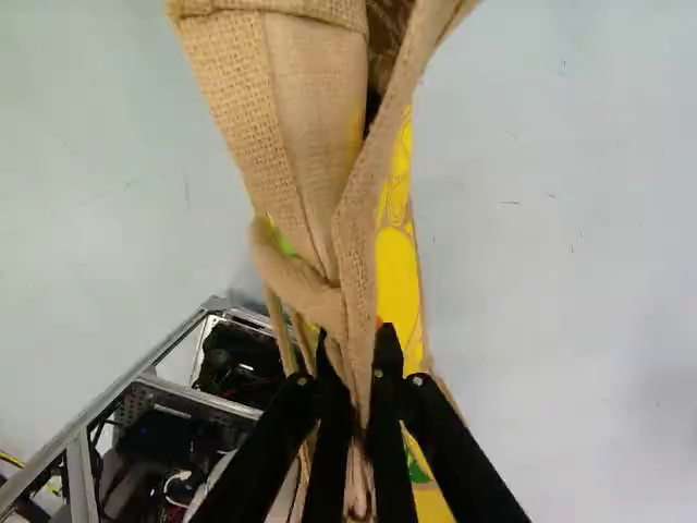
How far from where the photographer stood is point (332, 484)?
3.36 inches

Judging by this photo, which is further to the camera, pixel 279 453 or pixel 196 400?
pixel 196 400

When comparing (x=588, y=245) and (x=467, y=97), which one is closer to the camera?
(x=467, y=97)

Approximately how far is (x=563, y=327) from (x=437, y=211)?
494 mm

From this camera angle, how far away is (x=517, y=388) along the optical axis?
0.793m

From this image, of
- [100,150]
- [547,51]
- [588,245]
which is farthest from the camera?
[588,245]

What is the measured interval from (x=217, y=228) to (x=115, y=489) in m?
0.493

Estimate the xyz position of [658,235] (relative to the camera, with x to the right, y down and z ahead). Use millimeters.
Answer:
(737, -87, 622)

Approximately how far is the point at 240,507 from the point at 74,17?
873 mm

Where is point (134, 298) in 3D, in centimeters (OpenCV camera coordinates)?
(-60.1, 7.1, 69.3)

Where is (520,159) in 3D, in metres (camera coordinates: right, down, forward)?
(0.350, -0.243, 0.565)

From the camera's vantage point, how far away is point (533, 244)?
0.632 metres

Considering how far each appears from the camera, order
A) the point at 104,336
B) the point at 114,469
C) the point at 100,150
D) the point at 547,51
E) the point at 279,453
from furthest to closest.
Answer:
the point at 104,336, the point at 100,150, the point at 547,51, the point at 114,469, the point at 279,453

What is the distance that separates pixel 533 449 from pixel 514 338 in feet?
1.609

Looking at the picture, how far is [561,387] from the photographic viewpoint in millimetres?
793

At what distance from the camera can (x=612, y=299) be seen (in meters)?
0.685

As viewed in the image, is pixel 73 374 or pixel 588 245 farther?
pixel 73 374

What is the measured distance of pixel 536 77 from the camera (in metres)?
0.510

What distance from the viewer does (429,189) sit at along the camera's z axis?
1.933 ft

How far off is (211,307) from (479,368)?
2.420 feet

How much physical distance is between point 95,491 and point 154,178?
57.9cm

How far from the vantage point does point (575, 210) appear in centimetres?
60.3

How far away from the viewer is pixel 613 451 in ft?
2.971
